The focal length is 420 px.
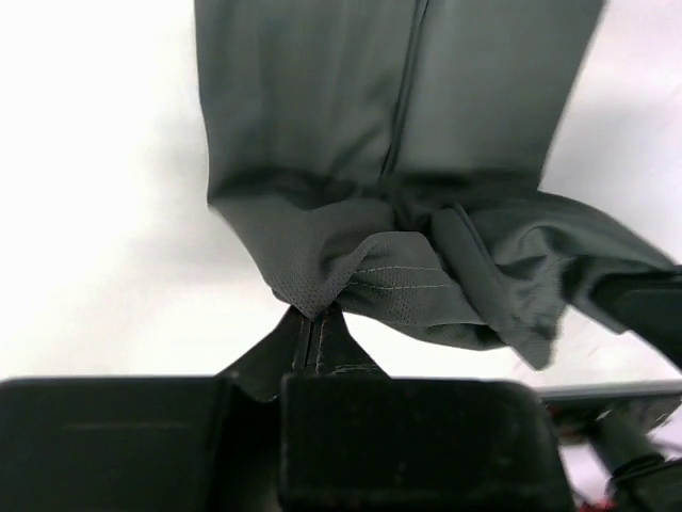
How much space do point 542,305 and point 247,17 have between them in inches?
7.21

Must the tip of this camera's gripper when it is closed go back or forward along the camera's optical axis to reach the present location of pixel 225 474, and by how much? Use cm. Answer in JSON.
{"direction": "back", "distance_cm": 10.8}

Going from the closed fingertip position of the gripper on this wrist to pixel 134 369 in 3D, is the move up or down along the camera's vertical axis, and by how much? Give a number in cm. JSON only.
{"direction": "down", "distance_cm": 6.7}

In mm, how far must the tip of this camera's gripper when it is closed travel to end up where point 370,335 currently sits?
201

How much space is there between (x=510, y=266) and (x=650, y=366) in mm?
397

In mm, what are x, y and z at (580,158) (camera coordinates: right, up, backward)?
(163, 67, -274)

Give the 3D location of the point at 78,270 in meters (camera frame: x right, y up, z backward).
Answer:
(-0.160, -0.006, -0.260)

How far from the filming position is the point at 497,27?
0.21m

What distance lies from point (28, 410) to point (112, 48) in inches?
8.25

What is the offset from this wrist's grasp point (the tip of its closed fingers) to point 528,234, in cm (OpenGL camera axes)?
(8.5, 2.7, -2.1)

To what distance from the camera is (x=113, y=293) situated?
0.27 metres

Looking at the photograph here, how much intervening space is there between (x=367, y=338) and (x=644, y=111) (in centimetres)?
24.5

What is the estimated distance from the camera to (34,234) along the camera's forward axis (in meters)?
0.24

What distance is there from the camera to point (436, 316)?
0.15 meters

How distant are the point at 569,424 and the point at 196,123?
0.49 meters

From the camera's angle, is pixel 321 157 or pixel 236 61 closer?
pixel 236 61

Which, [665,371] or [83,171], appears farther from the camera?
[665,371]

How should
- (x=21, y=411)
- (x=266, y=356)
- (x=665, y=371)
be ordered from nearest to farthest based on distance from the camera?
(x=21, y=411) → (x=266, y=356) → (x=665, y=371)

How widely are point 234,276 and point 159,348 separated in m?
0.09

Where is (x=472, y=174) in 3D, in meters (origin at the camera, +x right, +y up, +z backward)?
(0.085, 0.052, -0.255)

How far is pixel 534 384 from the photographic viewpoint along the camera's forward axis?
428mm

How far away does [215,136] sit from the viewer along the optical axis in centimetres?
21.8

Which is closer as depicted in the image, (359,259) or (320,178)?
(359,259)

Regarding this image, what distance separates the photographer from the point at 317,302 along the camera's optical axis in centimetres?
12.8

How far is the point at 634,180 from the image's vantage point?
0.29m

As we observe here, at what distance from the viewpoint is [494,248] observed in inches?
6.99

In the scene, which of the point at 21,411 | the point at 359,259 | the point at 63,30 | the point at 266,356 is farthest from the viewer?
the point at 63,30
